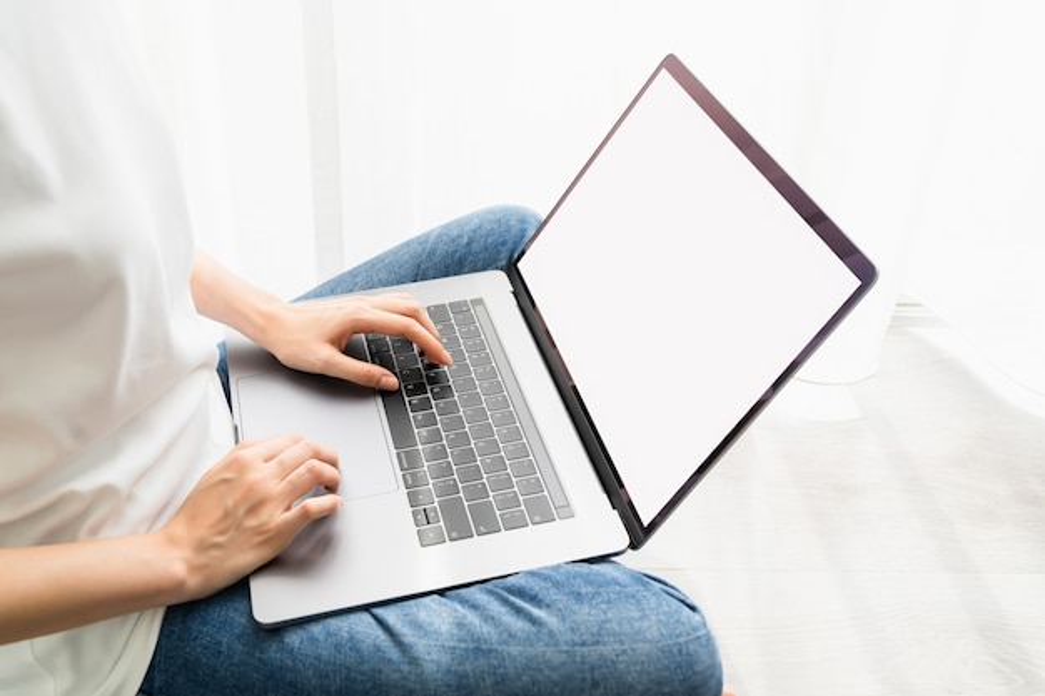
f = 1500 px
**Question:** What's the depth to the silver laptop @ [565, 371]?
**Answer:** About 105.0 centimetres from the camera.

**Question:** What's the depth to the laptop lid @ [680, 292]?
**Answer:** About 98.3 centimetres from the camera.

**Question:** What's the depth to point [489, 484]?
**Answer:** About 97.3 centimetres from the camera.

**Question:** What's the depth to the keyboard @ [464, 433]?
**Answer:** About 101.8 centimetres from the camera.

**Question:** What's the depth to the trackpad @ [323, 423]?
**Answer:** About 101.2 centimetres from the camera.

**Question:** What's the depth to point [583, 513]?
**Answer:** About 95.6 centimetres from the camera.

